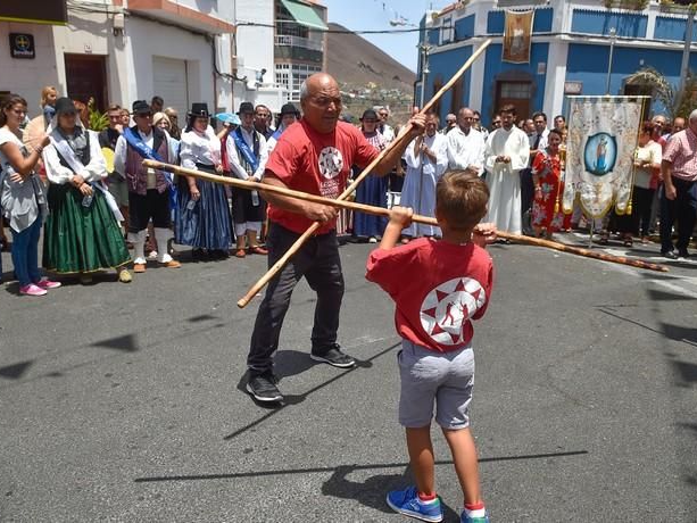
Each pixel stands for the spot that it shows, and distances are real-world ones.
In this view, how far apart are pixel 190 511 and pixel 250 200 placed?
540cm

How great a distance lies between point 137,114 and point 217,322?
9.20ft

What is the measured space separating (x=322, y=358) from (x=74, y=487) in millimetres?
1914

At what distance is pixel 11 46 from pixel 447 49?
69.6 ft

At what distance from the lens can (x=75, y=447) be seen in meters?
3.15

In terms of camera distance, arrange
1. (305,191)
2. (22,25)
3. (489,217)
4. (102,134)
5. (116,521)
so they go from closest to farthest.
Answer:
(116,521)
(305,191)
(102,134)
(489,217)
(22,25)

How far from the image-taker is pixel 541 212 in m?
9.04

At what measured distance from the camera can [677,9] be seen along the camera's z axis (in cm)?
2329

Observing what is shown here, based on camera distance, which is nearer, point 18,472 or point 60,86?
point 18,472

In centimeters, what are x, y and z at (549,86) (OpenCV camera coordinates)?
(779, -676, 2340)

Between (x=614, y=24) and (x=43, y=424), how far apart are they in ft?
81.9

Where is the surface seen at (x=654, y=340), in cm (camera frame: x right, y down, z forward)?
(244, 63, 484)

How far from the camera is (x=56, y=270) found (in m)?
6.03

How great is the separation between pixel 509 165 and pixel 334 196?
562 centimetres

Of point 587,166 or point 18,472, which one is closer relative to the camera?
point 18,472

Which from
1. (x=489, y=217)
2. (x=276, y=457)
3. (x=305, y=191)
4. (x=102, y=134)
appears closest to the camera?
(x=276, y=457)

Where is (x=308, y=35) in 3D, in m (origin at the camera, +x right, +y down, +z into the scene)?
(-3.38, -19.11, 50.86)

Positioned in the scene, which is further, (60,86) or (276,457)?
(60,86)

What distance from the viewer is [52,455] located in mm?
3070

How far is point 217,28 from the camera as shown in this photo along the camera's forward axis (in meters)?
17.3

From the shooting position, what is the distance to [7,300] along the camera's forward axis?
5584mm

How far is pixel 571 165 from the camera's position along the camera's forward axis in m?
8.63

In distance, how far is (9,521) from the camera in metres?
2.57
